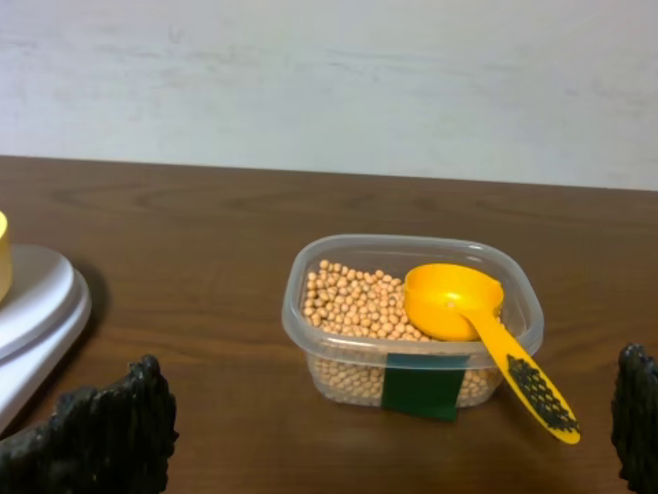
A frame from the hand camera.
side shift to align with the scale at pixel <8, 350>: Left: 0.228 m
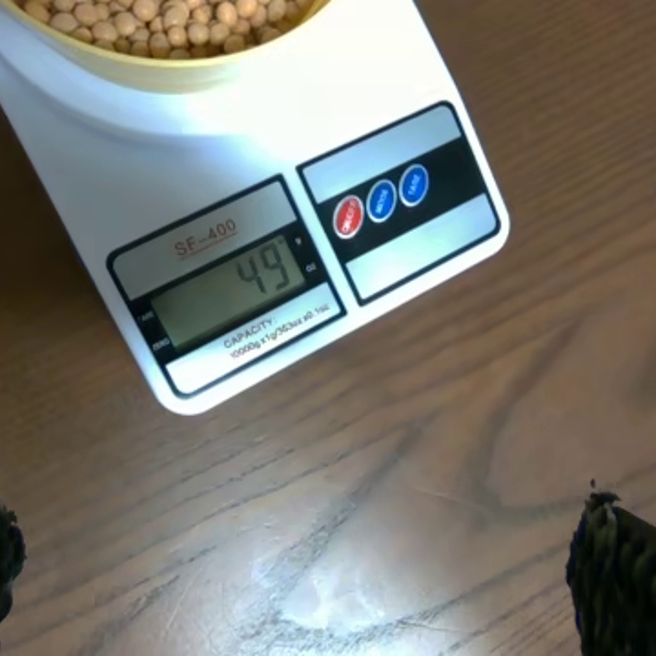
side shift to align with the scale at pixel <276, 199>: Left: 0.009 m
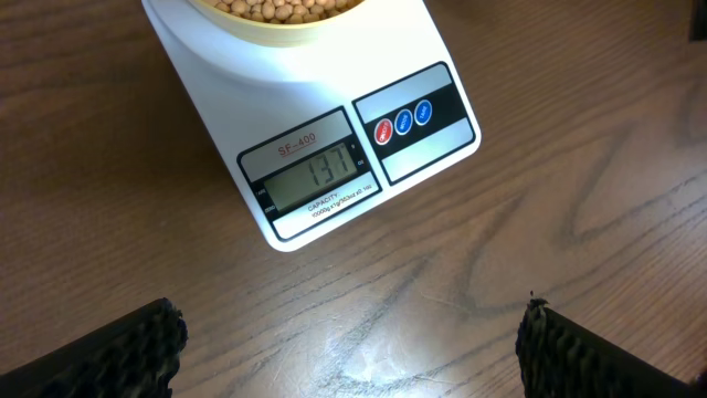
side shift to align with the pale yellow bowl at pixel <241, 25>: Left: 0.051 m
